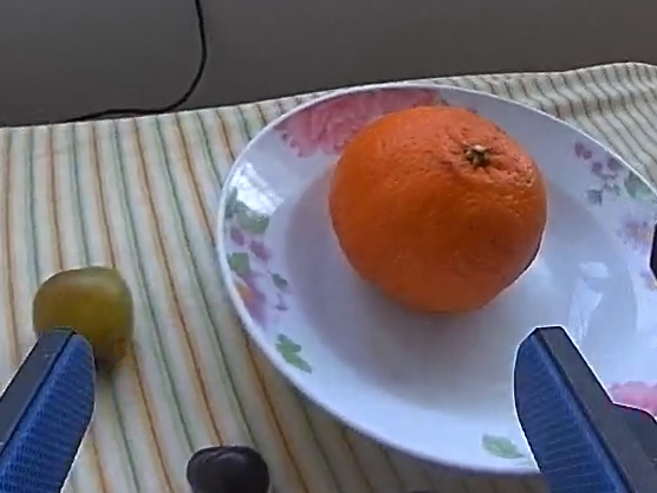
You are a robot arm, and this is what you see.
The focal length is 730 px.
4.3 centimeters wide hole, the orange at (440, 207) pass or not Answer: no
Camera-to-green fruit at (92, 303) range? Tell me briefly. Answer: About 20.8 centimeters.
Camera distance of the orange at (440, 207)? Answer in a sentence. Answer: The camera is 21.7 centimeters from the orange at (440, 207).
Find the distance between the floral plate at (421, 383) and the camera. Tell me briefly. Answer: 22.2 centimeters, roughly.
